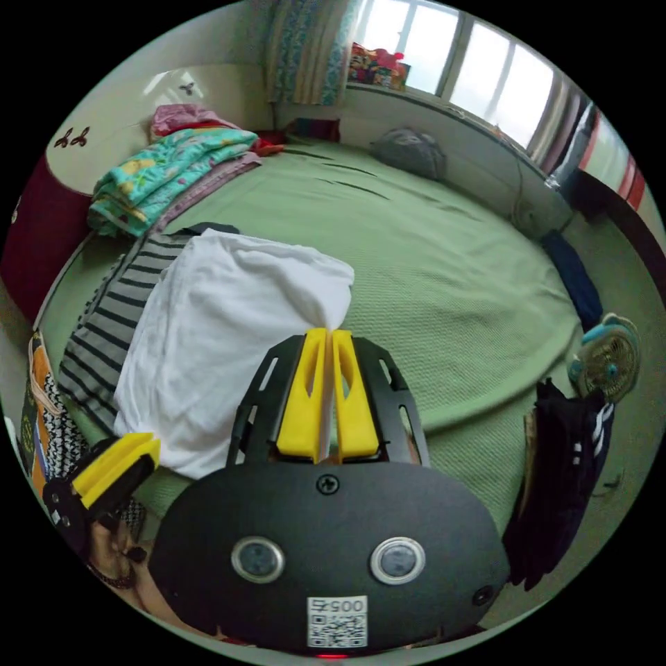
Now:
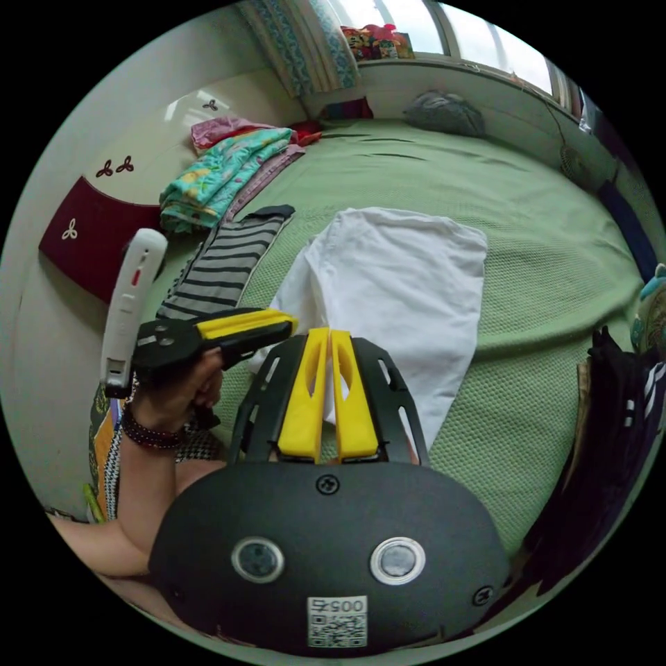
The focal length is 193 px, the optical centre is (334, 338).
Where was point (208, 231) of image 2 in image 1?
[133, 240]
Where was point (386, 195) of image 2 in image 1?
[347, 235]
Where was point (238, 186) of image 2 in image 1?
[180, 189]
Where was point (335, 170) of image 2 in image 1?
[291, 191]
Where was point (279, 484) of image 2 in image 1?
on the gripper
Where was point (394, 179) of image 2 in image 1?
[355, 215]
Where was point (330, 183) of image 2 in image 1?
[284, 206]
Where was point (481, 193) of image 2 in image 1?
[441, 244]
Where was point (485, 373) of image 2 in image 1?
[446, 443]
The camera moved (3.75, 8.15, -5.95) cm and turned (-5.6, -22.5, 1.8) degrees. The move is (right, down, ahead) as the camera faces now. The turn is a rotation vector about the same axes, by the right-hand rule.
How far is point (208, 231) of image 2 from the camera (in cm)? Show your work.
Match in image 1: (133, 240)
Lens distortion: too large to triangulate
Depth ~ 54.0 cm
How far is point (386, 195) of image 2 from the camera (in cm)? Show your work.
Match in image 1: (347, 235)
Lens distortion: too large to triangulate
Depth ~ 39.4 cm
